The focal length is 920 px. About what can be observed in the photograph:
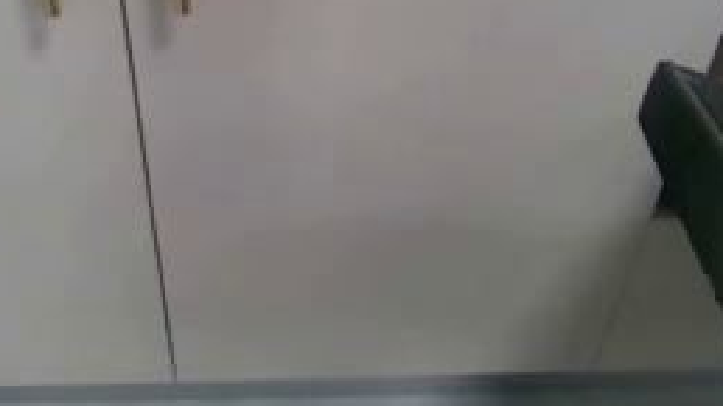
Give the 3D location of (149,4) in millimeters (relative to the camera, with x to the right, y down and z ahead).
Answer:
(-132, -124, 551)

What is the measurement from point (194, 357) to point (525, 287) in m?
0.301

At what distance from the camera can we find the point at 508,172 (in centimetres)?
70.8

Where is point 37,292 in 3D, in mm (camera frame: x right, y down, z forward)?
(-271, 75, 741)

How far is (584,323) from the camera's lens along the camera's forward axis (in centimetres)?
87.3

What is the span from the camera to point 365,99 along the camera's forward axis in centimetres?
63.4

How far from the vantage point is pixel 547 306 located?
2.775 feet

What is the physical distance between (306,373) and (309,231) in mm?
202

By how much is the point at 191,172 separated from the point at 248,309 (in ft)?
0.573

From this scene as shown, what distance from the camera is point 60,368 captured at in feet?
2.696

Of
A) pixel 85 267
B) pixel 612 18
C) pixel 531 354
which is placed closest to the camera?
pixel 612 18

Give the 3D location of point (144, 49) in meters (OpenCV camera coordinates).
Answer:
(-0.142, -0.100, 0.575)

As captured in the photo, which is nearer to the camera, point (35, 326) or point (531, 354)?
point (35, 326)

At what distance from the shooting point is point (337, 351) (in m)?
0.855

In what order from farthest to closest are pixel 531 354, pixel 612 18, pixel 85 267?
pixel 531 354
pixel 85 267
pixel 612 18

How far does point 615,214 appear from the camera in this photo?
760 millimetres

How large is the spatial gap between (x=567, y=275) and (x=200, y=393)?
15.44 inches

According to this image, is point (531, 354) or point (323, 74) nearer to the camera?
point (323, 74)

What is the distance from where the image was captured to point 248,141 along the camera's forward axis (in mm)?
648

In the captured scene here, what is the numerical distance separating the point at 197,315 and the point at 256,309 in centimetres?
5.1

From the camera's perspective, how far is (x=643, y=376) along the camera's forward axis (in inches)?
40.62

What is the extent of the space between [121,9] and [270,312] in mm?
336

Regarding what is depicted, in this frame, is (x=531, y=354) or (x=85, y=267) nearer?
(x=85, y=267)
